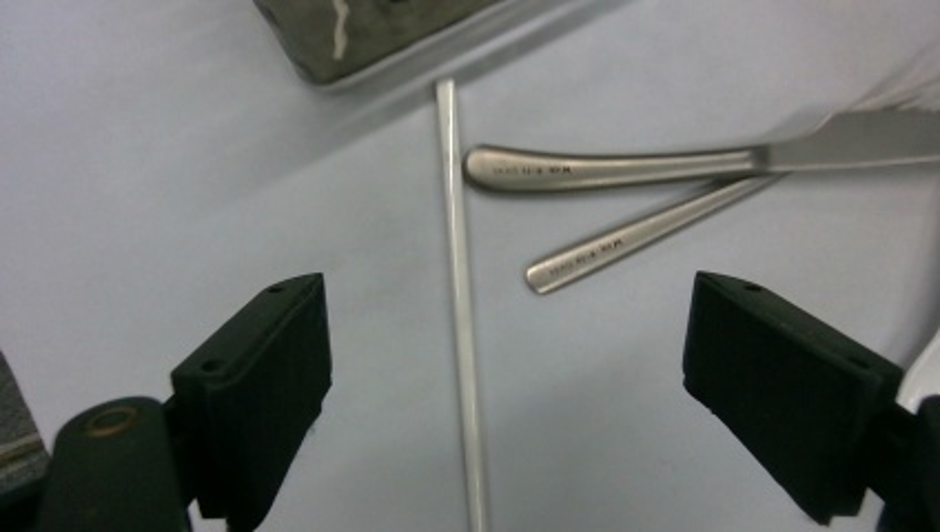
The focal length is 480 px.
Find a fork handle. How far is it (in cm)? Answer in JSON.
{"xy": [506, 171], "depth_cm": 18.4}
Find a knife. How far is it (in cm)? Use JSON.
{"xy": [863, 138], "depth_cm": 17.9}
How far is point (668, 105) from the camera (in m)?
0.191
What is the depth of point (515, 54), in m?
0.190
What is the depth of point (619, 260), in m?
0.184
